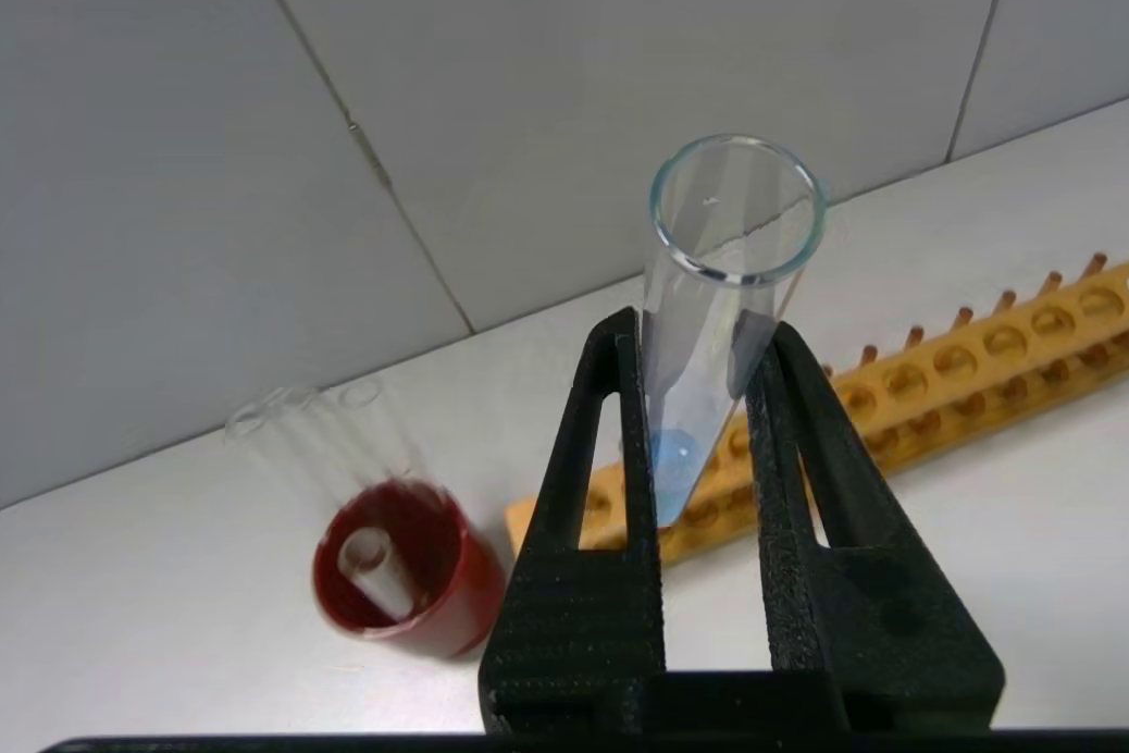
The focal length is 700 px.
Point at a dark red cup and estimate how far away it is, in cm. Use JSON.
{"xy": [404, 506], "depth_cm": 38.1}
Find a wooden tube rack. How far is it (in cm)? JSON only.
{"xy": [1031, 357], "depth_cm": 36.8}
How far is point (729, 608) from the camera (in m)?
0.402
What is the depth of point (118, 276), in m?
0.402
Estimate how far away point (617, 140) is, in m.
0.439
